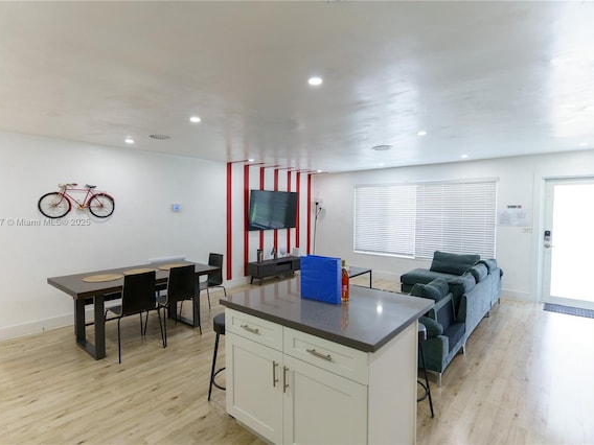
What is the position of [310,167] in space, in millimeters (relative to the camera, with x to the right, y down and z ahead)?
(269, -1158, 6925)

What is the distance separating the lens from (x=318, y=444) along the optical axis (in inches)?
72.3

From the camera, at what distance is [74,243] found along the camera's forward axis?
14.5ft

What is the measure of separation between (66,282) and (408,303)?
11.7ft

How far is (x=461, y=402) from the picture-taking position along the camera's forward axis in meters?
2.70

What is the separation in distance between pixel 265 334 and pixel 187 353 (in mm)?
1928

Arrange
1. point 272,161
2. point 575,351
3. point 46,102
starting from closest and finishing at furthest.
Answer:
point 46,102 → point 575,351 → point 272,161

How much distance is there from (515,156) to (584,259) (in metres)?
1.93

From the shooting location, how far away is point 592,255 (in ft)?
16.9

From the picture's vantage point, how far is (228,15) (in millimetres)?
1553

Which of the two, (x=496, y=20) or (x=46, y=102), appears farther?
(x=46, y=102)

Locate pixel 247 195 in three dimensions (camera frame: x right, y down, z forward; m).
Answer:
(-1.03, -0.55, 6.73)

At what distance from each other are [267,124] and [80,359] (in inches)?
124

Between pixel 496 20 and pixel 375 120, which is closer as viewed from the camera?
pixel 496 20

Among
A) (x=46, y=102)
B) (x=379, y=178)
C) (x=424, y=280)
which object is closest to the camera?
(x=46, y=102)

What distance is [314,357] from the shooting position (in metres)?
1.82

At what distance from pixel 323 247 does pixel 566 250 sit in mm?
4772

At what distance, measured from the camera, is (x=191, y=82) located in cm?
235

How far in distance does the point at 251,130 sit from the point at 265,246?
3826 mm

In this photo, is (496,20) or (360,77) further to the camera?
(360,77)

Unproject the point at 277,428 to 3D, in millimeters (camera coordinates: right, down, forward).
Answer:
(-121, 1276, 2025)

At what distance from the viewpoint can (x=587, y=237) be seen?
5177 mm

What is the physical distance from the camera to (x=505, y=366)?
11.0 ft
